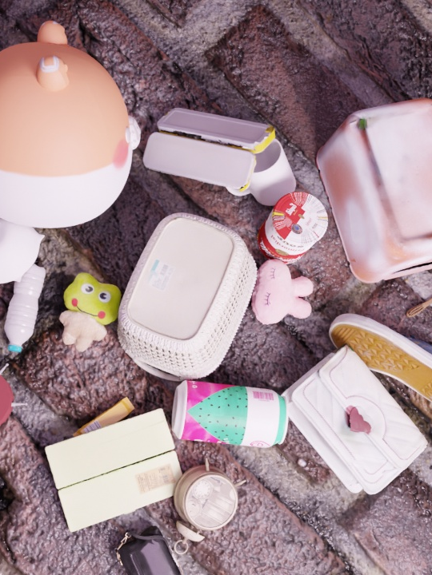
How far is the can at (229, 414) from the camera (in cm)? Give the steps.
Edge pixels: (172, 410), (287, 421)
True size ~ 17.5 cm
Apparent size = sqrt((287 - 172)**2 + (421 - 410)**2) = 116 px
Focal length ~ 730 px
Distance = focal length * true size / apparent size = 730 * 17.5 / 116 = 110.1 cm
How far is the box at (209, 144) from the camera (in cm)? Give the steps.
Edge pixels: (150, 135), (256, 160)
True size ~ 17.5 cm
Apparent size = sqrt((256 - 150)**2 + (160 - 135)**2) = 109 px
Distance = focal length * true size / apparent size = 730 * 17.5 / 109 = 117.2 cm
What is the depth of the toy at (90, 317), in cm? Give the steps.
Edge pixels: (83, 272), (83, 351)
True size ~ 12.3 cm
Apparent size = 351 - 272 = 79 px
Distance = focal length * true size / apparent size = 730 * 12.3 / 79 = 113.7 cm
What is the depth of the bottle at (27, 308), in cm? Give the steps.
Edge pixels: (33, 264), (13, 352)
True size ~ 14.0 cm
Apparent size = sqrt((33 - 13)**2 + (352 - 264)**2) = 90 px
Distance = focal length * true size / apparent size = 730 * 14.0 / 90 = 113.6 cm
